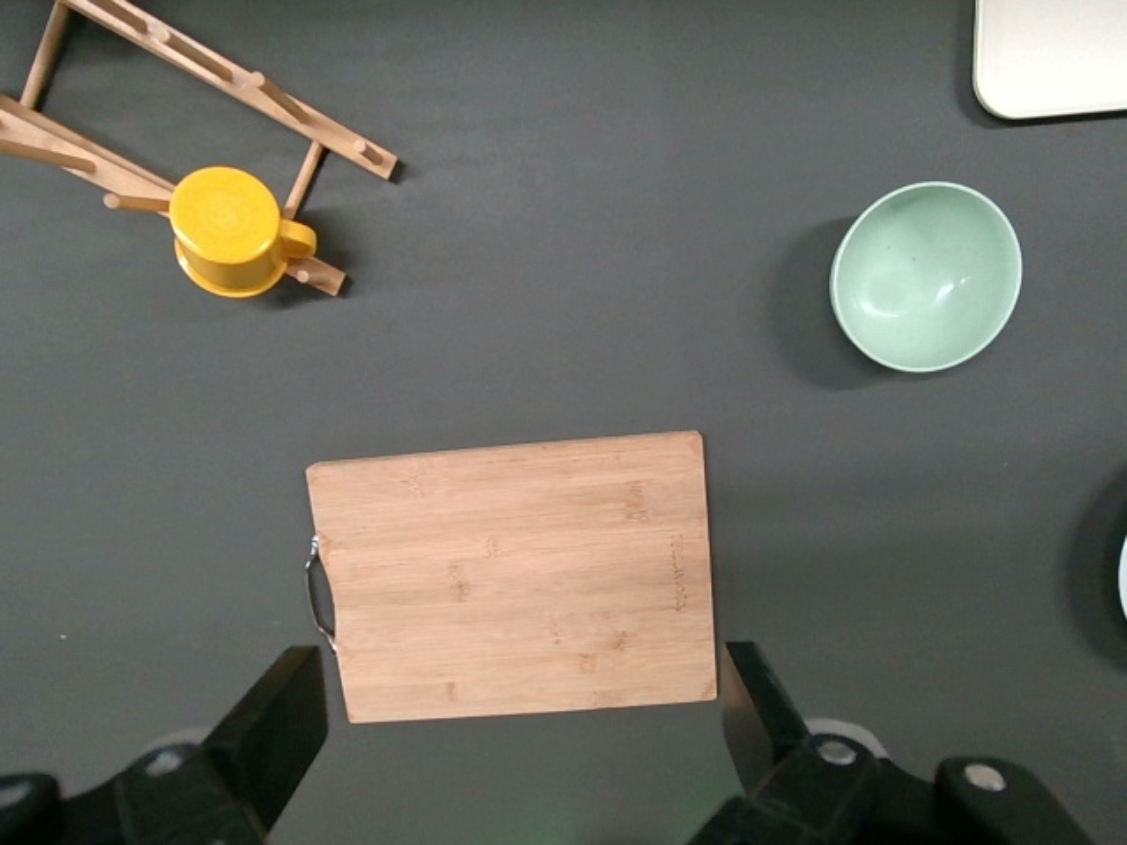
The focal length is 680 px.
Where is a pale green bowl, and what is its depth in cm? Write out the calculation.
Location: (925, 277)
Endpoints: (863, 213), (990, 340)
Size in the image = √((990 - 863)² + (340 - 213)²) = 180 px
Actual size ≈ 13.1 cm
Distance = focal length · actual size / size in the image = 680 · 13.1 / 180 = 49.5 cm
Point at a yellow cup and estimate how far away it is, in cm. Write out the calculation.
Location: (236, 245)
Endpoints: (178, 184), (277, 279)
Size in the image = √((277 - 178)² + (279 - 184)²) = 137 px
Actual size ≈ 9.1 cm
Distance = focal length · actual size / size in the image = 680 · 9.1 / 137 = 45.2 cm
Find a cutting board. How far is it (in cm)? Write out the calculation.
Location: (511, 580)
Endpoints: (333, 593), (709, 565)
Size in the image = √((709 - 333)² + (593 - 565)²) = 377 px
Actual size ≈ 32.3 cm
Distance = focal length · actual size / size in the image = 680 · 32.3 / 377 = 58.3 cm
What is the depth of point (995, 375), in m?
0.550
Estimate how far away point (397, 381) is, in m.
0.566
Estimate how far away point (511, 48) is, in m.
0.519
